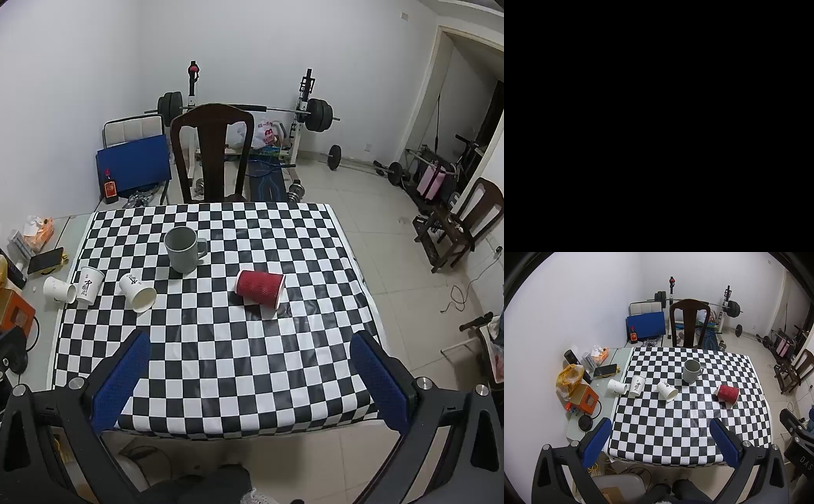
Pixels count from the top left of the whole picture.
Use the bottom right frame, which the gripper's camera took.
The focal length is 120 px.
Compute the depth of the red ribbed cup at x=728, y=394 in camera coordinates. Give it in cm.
50.3 cm.
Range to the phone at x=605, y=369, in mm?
683 mm.
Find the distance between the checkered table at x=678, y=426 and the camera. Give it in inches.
19.7 in.
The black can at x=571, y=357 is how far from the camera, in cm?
46.7 cm.
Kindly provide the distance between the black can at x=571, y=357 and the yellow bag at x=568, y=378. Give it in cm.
10.9 cm.
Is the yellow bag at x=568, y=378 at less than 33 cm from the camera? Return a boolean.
False
